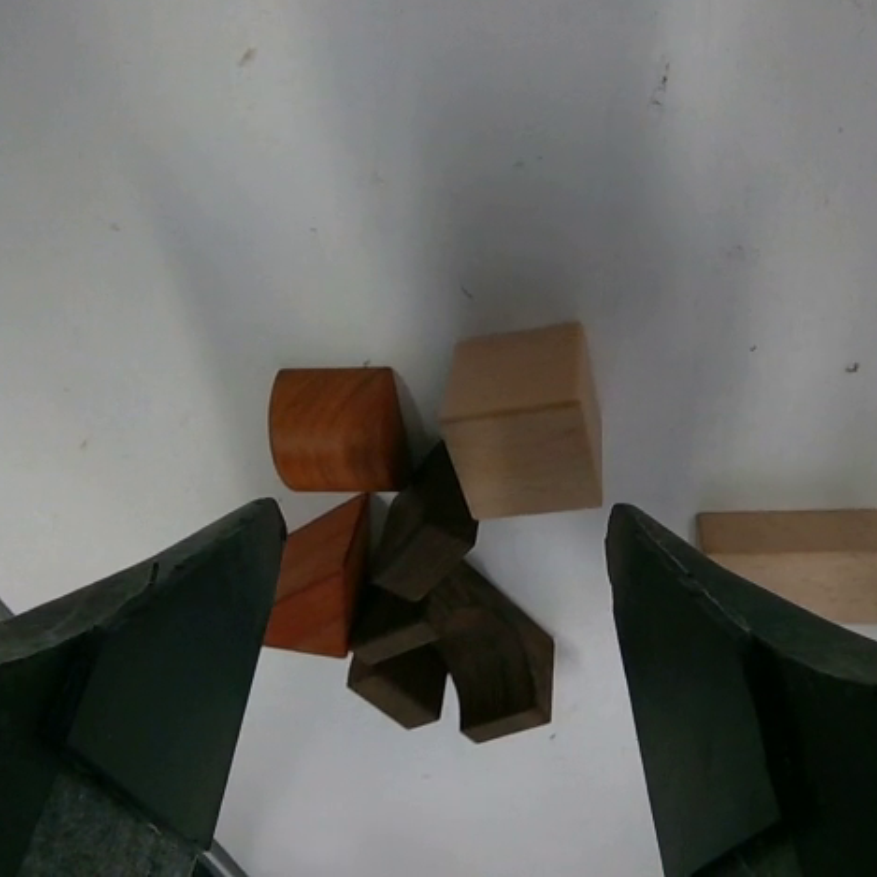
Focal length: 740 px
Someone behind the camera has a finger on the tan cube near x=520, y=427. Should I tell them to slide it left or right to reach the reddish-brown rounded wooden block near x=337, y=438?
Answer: Left
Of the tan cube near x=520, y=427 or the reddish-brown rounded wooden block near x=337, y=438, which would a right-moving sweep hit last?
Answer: The tan cube
